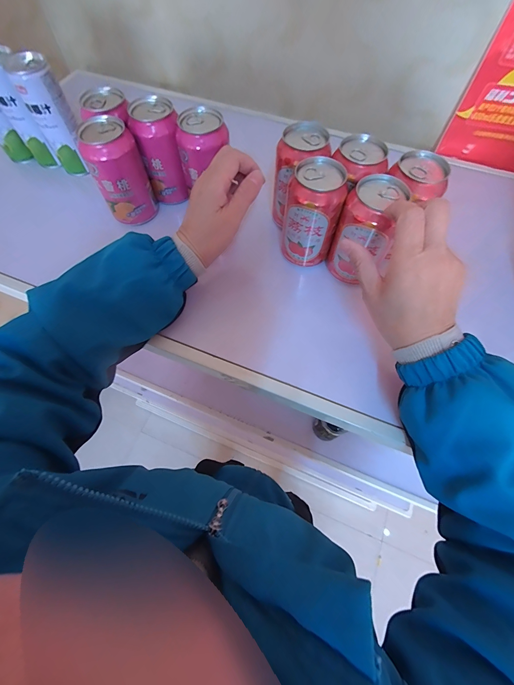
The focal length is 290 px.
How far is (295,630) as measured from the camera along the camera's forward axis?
13.2cm

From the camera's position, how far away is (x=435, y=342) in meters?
0.246

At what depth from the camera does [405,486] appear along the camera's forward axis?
630mm

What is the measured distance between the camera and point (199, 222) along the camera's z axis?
0.290 m

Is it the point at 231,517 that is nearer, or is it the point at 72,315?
the point at 231,517

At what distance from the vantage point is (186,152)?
1.165 ft

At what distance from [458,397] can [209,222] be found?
0.268 metres

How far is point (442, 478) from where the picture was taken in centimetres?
24.4

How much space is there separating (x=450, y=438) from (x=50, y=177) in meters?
0.676

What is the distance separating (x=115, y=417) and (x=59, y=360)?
1261 mm

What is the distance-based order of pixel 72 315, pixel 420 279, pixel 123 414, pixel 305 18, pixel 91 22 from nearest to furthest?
1. pixel 420 279
2. pixel 72 315
3. pixel 305 18
4. pixel 91 22
5. pixel 123 414

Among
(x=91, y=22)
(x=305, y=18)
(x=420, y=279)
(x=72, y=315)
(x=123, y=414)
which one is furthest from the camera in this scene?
(x=123, y=414)

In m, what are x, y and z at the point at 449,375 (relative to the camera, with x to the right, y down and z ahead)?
(0.157, 0.027, 0.237)

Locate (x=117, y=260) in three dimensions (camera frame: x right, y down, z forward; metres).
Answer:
(-0.138, -0.081, 0.287)

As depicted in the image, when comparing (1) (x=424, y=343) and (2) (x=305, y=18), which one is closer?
(1) (x=424, y=343)

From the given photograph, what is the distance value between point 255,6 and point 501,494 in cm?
72.3

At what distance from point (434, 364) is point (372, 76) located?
515mm

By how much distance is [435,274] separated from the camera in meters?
0.227

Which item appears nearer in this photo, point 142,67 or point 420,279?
point 420,279

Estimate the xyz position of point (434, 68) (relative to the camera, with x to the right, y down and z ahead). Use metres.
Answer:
(0.271, -0.420, 0.445)

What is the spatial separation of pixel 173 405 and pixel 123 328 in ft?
3.112

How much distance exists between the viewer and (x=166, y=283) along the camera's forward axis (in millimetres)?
298

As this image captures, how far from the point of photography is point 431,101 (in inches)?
18.62
